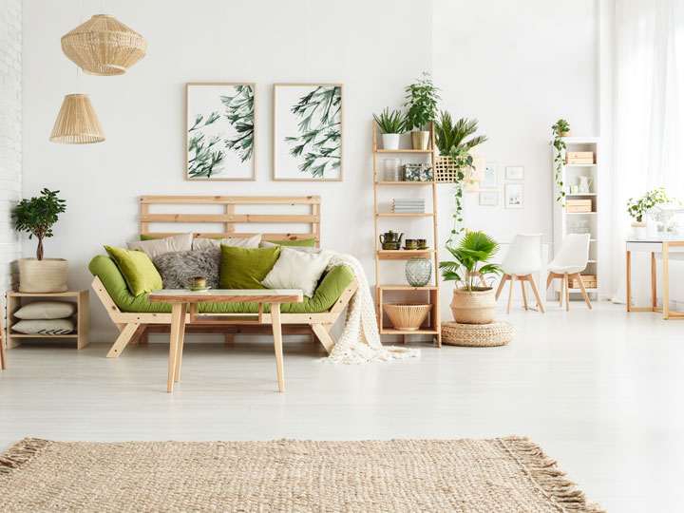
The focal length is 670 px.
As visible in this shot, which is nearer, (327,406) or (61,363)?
(327,406)

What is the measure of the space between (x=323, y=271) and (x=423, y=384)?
1433 millimetres

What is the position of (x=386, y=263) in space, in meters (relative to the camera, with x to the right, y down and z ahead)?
(0.37, 0.06, 5.57)

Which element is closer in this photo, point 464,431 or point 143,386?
point 464,431

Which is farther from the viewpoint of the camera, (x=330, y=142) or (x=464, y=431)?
(x=330, y=142)

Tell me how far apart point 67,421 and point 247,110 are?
10.4ft

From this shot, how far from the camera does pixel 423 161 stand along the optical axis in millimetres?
5578

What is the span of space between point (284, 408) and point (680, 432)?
5.79 feet

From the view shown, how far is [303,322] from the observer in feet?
15.8

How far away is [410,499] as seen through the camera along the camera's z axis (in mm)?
2068

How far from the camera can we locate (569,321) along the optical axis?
6.75 metres

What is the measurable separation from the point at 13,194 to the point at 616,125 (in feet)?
23.5

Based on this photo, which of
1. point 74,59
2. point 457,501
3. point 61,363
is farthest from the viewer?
point 61,363

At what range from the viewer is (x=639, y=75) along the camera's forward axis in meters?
8.22

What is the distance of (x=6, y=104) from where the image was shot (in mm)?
5176

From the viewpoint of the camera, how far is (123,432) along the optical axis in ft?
9.23

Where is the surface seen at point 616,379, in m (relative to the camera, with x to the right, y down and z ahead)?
(1.62, 0.73, 3.96)

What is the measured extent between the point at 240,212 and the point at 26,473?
3.42 metres

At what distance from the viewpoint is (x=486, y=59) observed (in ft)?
28.9

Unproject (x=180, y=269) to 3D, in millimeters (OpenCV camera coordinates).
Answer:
(-1207, 96, 5012)

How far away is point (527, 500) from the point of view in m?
2.07

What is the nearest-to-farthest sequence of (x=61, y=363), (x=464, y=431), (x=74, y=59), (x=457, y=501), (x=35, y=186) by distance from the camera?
(x=457, y=501) → (x=464, y=431) → (x=74, y=59) → (x=61, y=363) → (x=35, y=186)

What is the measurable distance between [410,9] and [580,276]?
4494mm
